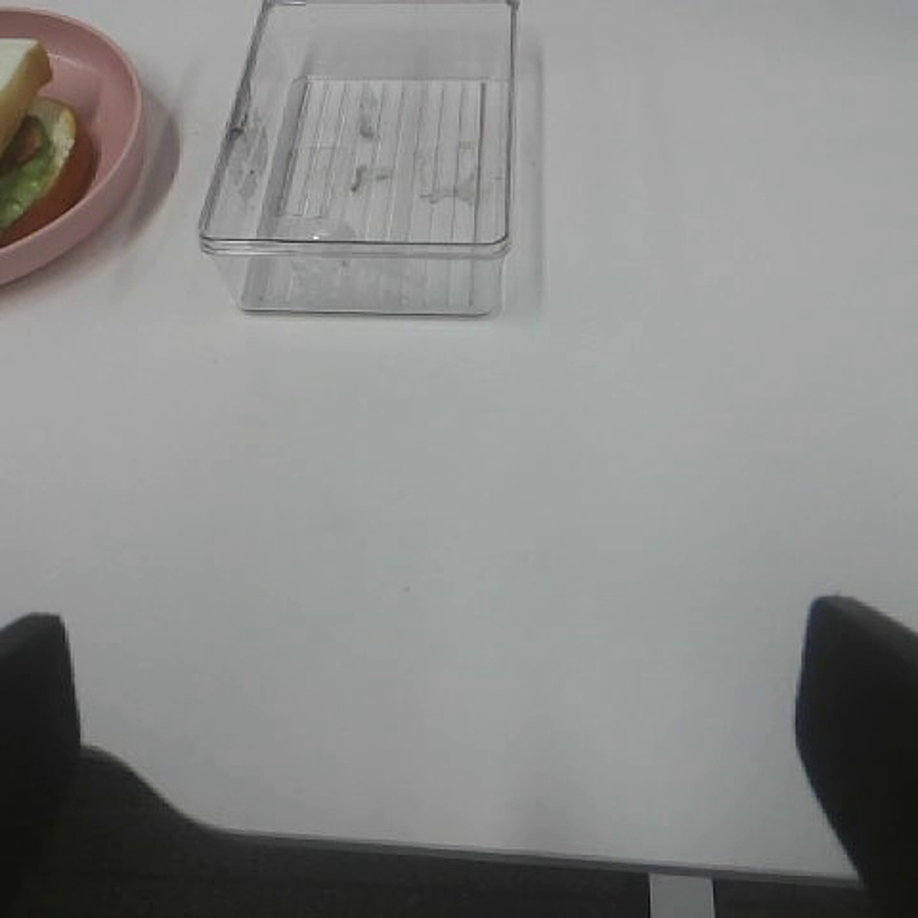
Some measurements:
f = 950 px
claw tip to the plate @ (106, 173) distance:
16.8 in
